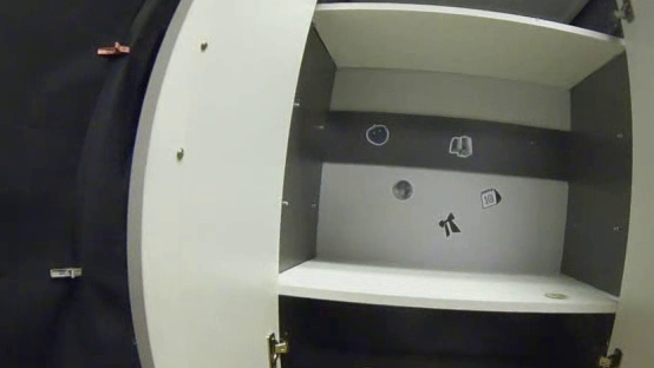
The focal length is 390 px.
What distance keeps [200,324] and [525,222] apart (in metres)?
0.632

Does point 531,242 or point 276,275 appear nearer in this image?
point 276,275

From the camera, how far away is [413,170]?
725mm

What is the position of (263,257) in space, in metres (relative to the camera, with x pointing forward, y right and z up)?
(0.436, -0.077, -0.096)

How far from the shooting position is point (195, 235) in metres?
0.294

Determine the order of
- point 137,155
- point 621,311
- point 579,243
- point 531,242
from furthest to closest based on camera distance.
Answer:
point 531,242
point 579,243
point 621,311
point 137,155

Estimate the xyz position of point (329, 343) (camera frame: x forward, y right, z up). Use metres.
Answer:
(0.678, -0.007, -0.350)

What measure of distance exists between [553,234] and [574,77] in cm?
37.5

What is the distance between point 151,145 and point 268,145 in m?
0.209

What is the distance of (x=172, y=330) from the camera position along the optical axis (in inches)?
9.85

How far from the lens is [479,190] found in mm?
693

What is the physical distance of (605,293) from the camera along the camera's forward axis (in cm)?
43.0

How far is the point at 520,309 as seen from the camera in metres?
0.390

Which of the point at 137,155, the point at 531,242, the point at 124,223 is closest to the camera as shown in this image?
the point at 137,155

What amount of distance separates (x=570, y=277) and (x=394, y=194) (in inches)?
15.42

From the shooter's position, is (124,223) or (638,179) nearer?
(638,179)

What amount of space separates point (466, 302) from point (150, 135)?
0.393 meters

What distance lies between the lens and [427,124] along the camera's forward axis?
729mm

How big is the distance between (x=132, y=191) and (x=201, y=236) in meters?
0.088

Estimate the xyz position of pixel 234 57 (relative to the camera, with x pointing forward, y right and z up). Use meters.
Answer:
(0.330, -0.091, 0.134)

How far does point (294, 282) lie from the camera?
0.487 m

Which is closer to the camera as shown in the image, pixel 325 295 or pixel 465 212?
pixel 325 295

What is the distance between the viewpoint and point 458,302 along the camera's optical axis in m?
0.413
